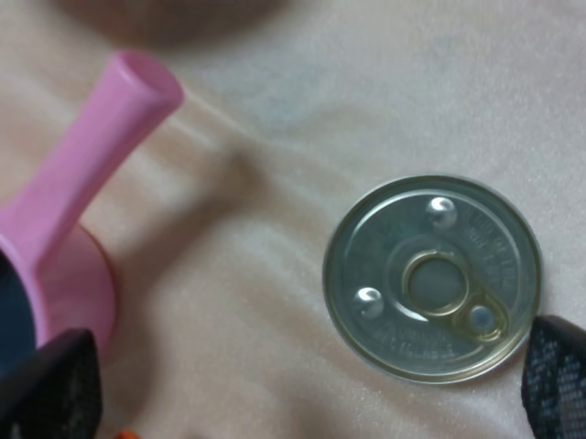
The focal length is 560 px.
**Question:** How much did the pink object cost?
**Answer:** The photo can't show what it cost, so I can't tell.

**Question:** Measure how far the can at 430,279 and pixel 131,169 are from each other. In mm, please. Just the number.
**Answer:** 121

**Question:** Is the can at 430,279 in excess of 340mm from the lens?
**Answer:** no

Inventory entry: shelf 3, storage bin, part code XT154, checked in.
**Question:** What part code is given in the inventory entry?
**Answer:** Part code XT154

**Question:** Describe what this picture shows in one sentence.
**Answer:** A round metal can with a pull-tab lid and a pink object with a handle sit on a pale, wrinkled cloth-like surface, with dark gripper fingers at the lower edges.

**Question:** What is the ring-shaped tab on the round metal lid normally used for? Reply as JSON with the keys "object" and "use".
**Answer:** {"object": "pull tab", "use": "pulling the lid open"}

